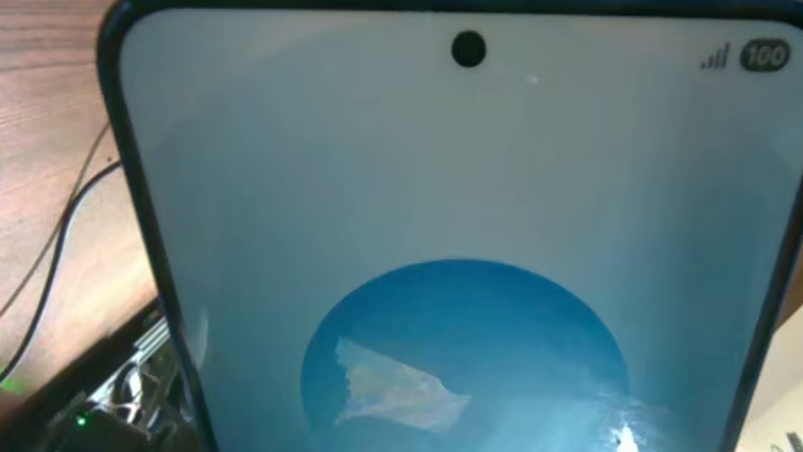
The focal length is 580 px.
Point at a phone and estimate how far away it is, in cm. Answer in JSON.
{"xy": [473, 182], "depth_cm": 6.6}
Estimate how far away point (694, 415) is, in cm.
7.9
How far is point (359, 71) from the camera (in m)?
0.061
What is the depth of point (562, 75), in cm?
6.0
